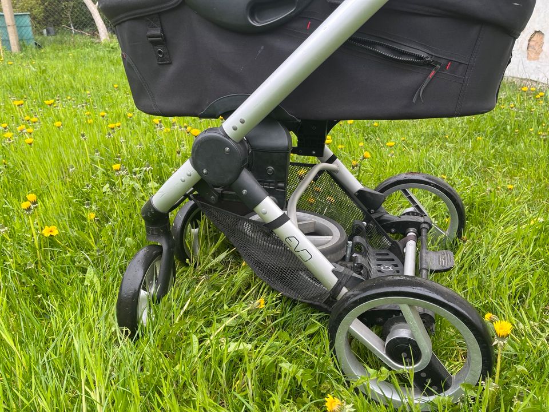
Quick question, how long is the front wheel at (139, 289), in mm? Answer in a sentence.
Measured along its longest side, the front wheel at (139, 289) is about 201 mm.
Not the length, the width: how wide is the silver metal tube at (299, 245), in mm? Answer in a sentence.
For the silver metal tube at (299, 245), the width is 41 mm.
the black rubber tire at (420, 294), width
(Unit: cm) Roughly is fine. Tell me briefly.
The black rubber tire at (420, 294) measures 28 cm across.
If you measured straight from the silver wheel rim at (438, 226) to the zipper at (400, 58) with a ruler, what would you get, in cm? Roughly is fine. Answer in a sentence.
The silver wheel rim at (438, 226) and the zipper at (400, 58) sit about 81 cm from each other.
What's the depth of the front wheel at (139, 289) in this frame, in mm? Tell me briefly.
The depth of the front wheel at (139, 289) is 1374 mm.
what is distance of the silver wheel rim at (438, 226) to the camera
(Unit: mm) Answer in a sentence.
Seen from the camera, the silver wheel rim at (438, 226) lies at a depth of 1895 mm.
